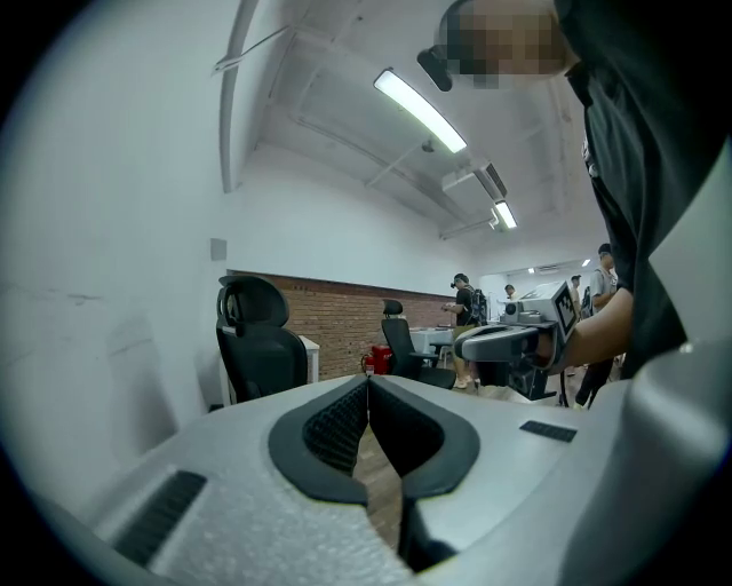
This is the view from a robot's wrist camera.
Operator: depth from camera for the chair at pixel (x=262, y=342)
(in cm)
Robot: 44.7
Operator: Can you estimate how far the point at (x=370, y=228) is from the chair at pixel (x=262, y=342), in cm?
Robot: 251.1
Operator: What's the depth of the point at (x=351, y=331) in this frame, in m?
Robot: 2.361
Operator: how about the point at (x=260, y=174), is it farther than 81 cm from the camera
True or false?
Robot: True.
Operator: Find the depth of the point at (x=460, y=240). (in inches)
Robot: 189.7
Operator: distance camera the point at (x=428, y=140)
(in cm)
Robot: 161.6
